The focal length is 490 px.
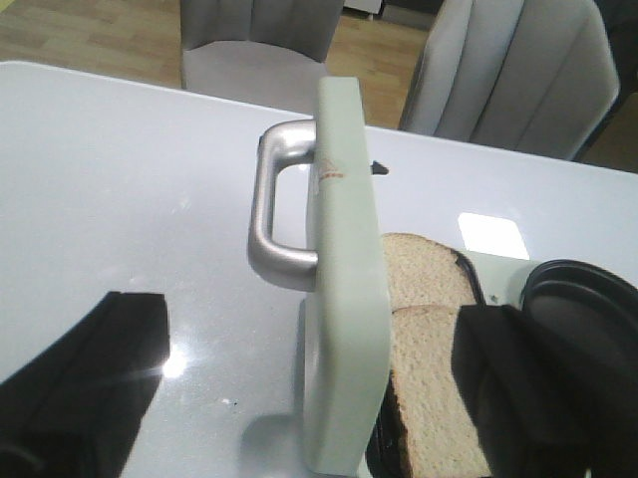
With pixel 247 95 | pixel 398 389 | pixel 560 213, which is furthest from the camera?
pixel 247 95

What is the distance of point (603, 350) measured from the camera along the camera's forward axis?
1.592 ft

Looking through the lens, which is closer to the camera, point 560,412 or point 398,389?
point 560,412

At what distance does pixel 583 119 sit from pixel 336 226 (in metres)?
1.134

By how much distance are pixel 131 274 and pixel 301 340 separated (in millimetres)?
180

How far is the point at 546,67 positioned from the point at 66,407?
4.332ft

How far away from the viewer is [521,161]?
2.676 feet

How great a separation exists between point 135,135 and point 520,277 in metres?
0.494

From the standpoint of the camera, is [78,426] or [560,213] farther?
[560,213]

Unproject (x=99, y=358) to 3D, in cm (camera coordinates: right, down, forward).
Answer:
(-3.7, 2.4, 8.2)

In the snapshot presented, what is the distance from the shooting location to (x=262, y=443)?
15.79 inches

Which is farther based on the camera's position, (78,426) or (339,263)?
(339,263)

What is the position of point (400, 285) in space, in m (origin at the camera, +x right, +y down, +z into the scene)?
(0.076, 0.065, 0.464)

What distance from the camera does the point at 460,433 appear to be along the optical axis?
36.3 centimetres

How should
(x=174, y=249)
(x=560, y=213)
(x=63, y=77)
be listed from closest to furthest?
(x=174, y=249)
(x=63, y=77)
(x=560, y=213)

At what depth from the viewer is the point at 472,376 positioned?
3.79 inches

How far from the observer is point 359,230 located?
0.250 metres

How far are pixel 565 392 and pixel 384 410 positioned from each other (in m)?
0.339

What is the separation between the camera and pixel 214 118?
700 millimetres

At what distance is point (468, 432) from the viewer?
36.4 centimetres

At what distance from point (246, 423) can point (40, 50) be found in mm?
2153

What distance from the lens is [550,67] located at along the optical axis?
3.893 feet

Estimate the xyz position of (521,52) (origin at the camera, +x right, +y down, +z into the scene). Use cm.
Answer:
(49.0, -40.0, 119.5)
